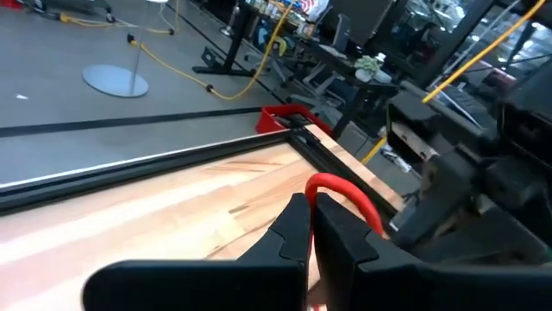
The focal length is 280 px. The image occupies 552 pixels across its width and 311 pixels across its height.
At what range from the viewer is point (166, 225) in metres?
0.35

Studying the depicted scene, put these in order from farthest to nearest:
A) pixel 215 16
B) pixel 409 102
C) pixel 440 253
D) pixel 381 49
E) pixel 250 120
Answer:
pixel 215 16, pixel 381 49, pixel 250 120, pixel 409 102, pixel 440 253

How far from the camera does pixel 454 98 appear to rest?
0.89 m

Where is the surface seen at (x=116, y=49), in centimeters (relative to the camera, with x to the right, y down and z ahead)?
(-136.6, -91.1, 232.2)

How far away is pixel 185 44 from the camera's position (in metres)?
3.12

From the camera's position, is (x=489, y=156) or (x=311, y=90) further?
(x=311, y=90)

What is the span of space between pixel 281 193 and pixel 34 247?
338mm

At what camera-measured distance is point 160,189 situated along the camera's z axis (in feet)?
1.27

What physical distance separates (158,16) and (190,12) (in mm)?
876

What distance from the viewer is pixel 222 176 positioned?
1.527 feet

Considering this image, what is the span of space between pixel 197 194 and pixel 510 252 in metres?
0.36

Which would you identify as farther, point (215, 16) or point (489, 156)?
point (215, 16)

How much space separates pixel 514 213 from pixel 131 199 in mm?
378

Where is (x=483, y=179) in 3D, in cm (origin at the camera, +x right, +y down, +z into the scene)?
(11.6, 1.2, 15.7)

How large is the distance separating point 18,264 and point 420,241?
335mm

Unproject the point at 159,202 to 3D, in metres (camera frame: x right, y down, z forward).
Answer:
(-0.158, 0.059, 0.371)

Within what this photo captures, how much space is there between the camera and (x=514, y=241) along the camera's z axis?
0.446ft

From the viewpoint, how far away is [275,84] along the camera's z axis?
3394mm

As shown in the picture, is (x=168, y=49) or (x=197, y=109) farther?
(x=168, y=49)

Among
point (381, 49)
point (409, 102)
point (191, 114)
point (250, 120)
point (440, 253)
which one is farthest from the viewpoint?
point (381, 49)

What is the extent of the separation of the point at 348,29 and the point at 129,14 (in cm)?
233.3

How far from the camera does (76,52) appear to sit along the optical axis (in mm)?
2026

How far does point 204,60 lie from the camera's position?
2.95 m
